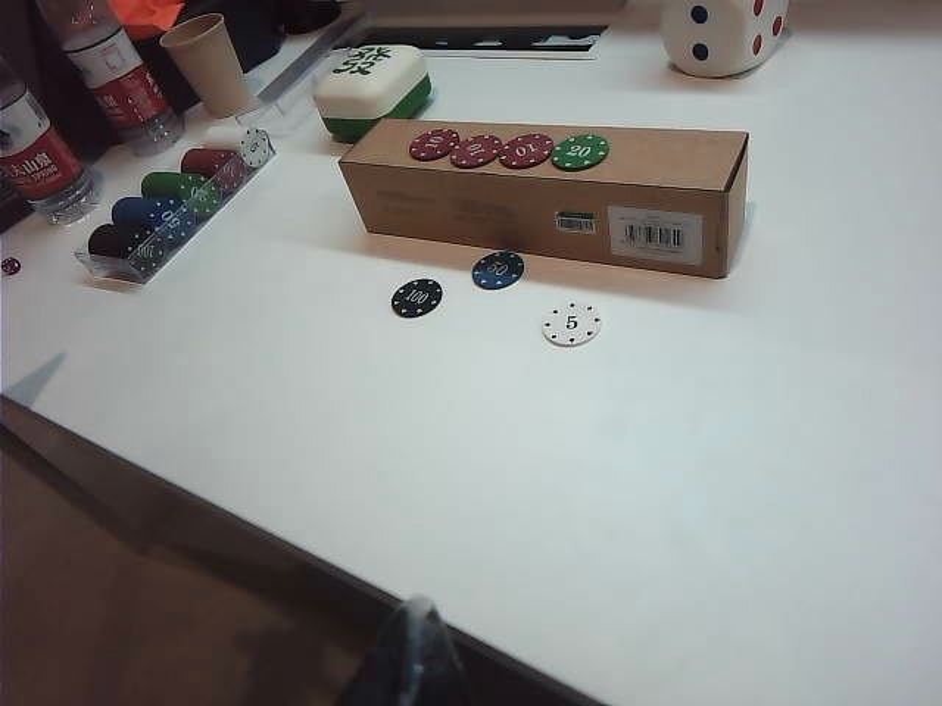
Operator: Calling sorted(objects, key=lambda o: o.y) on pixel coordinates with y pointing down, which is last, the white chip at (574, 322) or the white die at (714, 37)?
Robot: The white chip
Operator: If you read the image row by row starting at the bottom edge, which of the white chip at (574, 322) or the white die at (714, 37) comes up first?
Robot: The white chip
